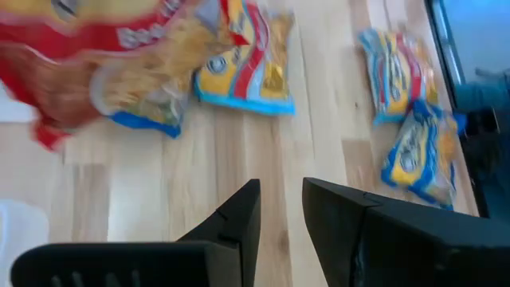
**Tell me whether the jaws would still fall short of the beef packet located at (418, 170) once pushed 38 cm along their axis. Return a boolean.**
False

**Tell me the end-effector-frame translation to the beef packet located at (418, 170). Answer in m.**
0.188 m right, 0.080 m down, 0.191 m forward

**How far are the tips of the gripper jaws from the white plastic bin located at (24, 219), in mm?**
Approximately 226 mm

